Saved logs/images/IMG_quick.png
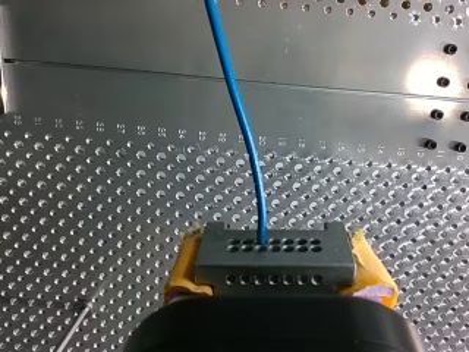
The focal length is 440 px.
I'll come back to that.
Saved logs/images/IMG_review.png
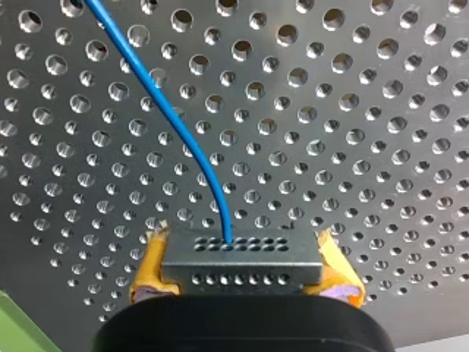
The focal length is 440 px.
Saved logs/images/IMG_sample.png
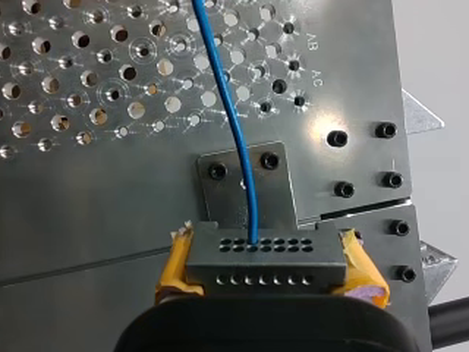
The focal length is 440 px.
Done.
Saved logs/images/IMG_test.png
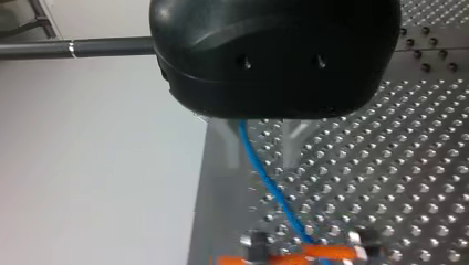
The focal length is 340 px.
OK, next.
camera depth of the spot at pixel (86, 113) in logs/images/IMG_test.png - 16.7 inches
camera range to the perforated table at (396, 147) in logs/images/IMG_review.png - 8.9 inches
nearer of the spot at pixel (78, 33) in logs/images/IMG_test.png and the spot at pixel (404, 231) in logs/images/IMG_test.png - The spot at pixel (404, 231) in logs/images/IMG_test.png
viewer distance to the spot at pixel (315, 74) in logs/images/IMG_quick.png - 16.5 inches
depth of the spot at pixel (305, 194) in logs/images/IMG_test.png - 11.3 inches
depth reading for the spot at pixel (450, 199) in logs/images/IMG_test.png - 10.8 inches
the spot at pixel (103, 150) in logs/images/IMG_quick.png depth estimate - 17.9 inches
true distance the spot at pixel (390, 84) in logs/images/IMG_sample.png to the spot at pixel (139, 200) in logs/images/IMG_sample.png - 6.2 inches
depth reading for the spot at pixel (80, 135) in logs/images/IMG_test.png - 15.3 inches
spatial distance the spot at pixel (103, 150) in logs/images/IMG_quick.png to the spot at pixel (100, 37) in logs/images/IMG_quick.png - 4.2 inches
